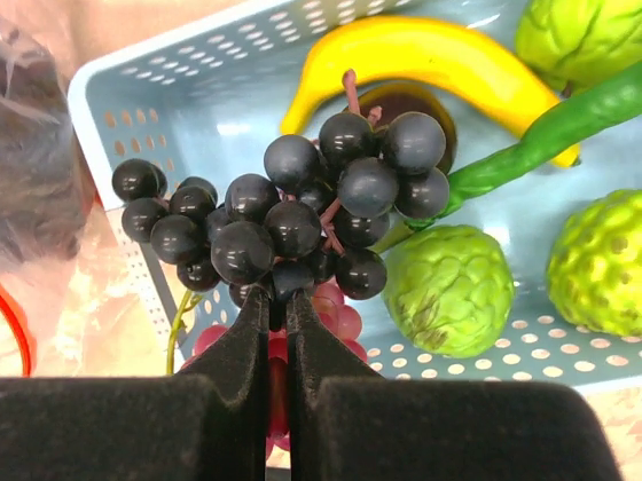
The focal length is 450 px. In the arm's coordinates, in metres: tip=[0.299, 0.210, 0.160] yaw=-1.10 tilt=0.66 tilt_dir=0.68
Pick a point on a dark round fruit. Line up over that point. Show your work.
Dark round fruit: pixel (360, 267)
Where the gripper would land: (318, 220)
Gap right in the picture: about 0.027 m
Gap up in the picture: about 0.007 m, ignoring height (the point only appears below the landing spot because of the viewpoint)
Picture right, in the arm's axes = (cos(yaw), sin(yaw)) = (cos(-1.10), sin(-1.10)) = (0.454, -0.891)
Picture up, in the arm's axes = (-sin(yaw), cos(yaw)) = (0.891, 0.454)
Move = gap right * picture right + gap up * picture up = 0.027 * (0.454, -0.891) + 0.007 * (0.891, 0.454) = (0.018, -0.021) m
New position = tip + move = (0.299, 0.210) + (0.018, -0.021) = (0.317, 0.189) m
Distance to move = sqrt(0.018^2 + (-0.021)^2) = 0.028 m
Already lined up (within 0.02 m)? 0.028 >= 0.02, so no
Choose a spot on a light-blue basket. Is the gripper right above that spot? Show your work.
Light-blue basket: pixel (192, 99)
Where the gripper would land: (318, 220)
Gap right in the picture: about -0.077 m
Gap up in the picture: about 0.075 m
Picture right, in the arm's axes = (cos(yaw), sin(yaw)) = (cos(-1.10), sin(-1.10)) = (0.454, -0.891)
Picture up, in the arm's axes = (-sin(yaw), cos(yaw)) = (0.891, 0.454)
Move = gap right * picture right + gap up * picture up = -0.077 * (0.454, -0.891) + 0.075 * (0.891, 0.454) = (0.032, 0.103) m
New position = tip + move = (0.299, 0.210) + (0.032, 0.103) = (0.331, 0.313) m
Distance to move = sqrt(0.032^2 + 0.103^2) = 0.108 m
Lined up (within 0.02 m)? 0.108 >= 0.02, so no
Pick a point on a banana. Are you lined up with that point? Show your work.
Banana: pixel (444, 55)
Where the gripper would land: (318, 220)
Gap right in the picture: about 0.065 m
Gap up in the picture: about 0.089 m
Picture right, in the arm's axes = (cos(yaw), sin(yaw)) = (cos(-1.10), sin(-1.10)) = (0.454, -0.891)
Picture up, in the arm's axes = (-sin(yaw), cos(yaw)) = (0.891, 0.454)
Move = gap right * picture right + gap up * picture up = 0.065 * (0.454, -0.891) + 0.089 * (0.891, 0.454) = (0.109, -0.018) m
New position = tip + move = (0.299, 0.210) + (0.109, -0.018) = (0.408, 0.192) m
Distance to move = sqrt(0.109^2 + (-0.018)^2) = 0.110 m
Lined up (within 0.02 m)? 0.110 >= 0.02, so no
